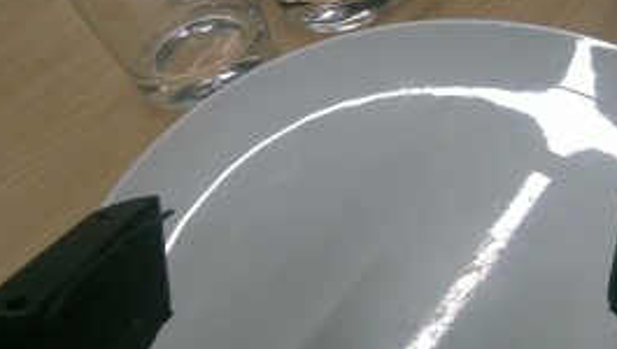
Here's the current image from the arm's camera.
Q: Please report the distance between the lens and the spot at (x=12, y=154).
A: approximately 9.1 inches
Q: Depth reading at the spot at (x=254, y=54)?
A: approximately 8.4 inches
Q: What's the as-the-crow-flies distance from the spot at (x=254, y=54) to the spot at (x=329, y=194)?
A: approximately 3.1 inches
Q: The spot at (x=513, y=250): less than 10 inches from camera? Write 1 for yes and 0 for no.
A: 1
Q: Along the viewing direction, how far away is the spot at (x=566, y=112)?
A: approximately 6.2 inches
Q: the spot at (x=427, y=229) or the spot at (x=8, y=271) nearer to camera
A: the spot at (x=427, y=229)
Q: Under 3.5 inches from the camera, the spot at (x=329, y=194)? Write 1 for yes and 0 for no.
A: 0
